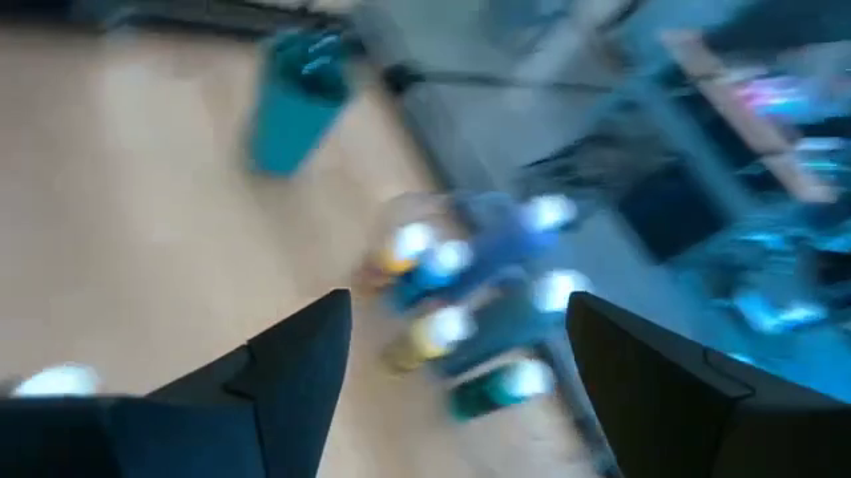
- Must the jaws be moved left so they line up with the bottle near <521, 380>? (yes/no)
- No
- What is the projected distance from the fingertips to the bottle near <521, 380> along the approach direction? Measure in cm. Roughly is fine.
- That'd be 19cm.
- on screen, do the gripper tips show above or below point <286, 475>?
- The gripper tips appear above point <286, 475> in the picture.
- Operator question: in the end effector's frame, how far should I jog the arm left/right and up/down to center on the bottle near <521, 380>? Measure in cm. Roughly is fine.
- Move the gripper 7cm to the right and 18cm down.
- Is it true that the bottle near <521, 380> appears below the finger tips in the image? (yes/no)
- Yes.
